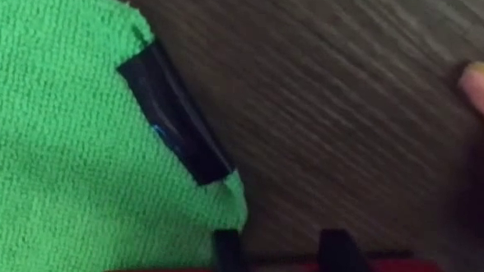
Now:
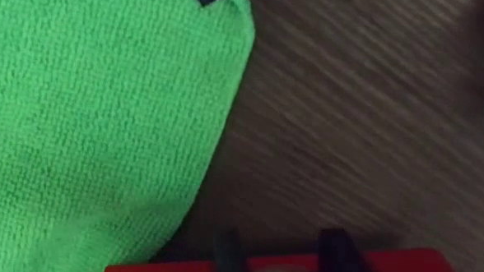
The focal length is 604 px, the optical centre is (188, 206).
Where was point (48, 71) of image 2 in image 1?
[56, 237]
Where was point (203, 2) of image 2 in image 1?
[200, 183]
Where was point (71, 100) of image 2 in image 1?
[77, 262]
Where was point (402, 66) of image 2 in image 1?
[385, 234]
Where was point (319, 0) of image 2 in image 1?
[307, 179]
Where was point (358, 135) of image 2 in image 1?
out of view
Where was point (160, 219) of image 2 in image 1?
out of view
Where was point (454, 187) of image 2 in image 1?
out of view
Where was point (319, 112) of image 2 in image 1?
out of view
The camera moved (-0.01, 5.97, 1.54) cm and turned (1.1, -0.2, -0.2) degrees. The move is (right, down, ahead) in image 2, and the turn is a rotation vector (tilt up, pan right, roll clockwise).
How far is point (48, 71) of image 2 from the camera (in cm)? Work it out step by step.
Same point in image 1: (56, 237)
Lens distortion: small
With the camera's turn undone = (56, 237) rotated by (-1.1, 0.2, 0.2) degrees = (58, 248)
Disparity in y = 248 − 71 = 177 px
Pixels from centre = 248 − 206 = 42 px
Depth = (focal length × move down − pixels from centre × move ahead) ÷ disparity = (604 × 5.97 − 42 × 1.54) ÷ 177 = (3605.88 − 64.68) ÷ 177 = 3541.2 ÷ 177 = 20.0 cm
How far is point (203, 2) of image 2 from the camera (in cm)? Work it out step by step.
Same point in image 1: (200, 183)
Lens distortion: small
With the camera's turn undone = (200, 183) rotated by (-1.1, 0.2, 0.2) degrees = (202, 195)
Disparity in y = 195 − 2 = 193 px
Pixels from centre = 195 − 206 = -11 px
Depth = (focal length × move down − pixels from centre × move ahead) ÷ disparity = (604 × 5.97 − (-11) × 1.54) ÷ 193 = (3605.88 − (-16.94)) ÷ 193 = 3622.82 ÷ 193 = 18.8 cm
